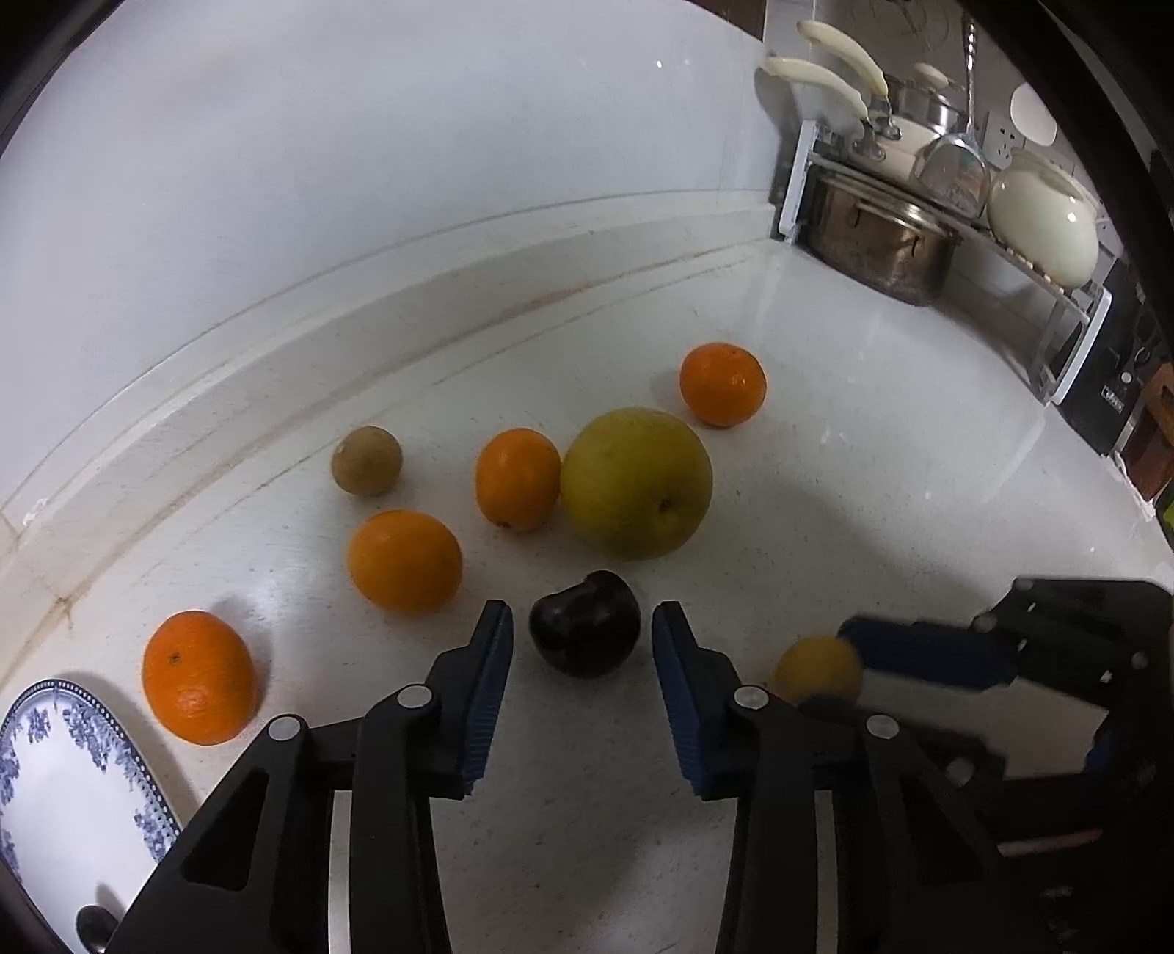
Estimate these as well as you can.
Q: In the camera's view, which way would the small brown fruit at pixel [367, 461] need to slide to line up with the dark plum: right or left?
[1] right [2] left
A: [1]
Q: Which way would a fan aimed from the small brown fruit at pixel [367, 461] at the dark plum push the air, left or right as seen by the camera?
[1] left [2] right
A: [2]
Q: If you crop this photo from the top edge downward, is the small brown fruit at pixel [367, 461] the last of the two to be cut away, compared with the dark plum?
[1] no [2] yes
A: [1]
